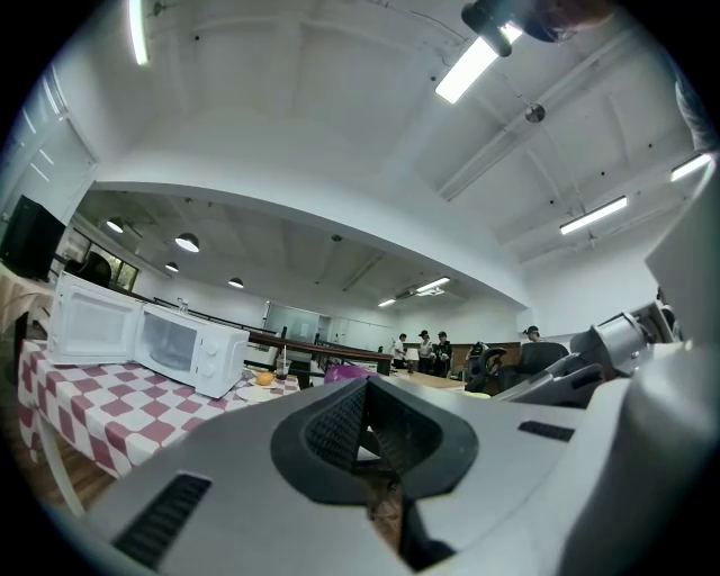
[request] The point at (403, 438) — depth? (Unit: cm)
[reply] about 6.7 centimetres
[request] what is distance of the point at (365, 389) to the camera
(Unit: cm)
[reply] about 9.7 centimetres
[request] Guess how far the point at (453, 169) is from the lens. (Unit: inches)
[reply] about 77.8 inches
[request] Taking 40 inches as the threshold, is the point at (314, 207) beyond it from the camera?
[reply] yes
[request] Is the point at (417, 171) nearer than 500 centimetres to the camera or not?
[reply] yes
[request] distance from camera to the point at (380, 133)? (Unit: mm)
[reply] about 1722 millimetres
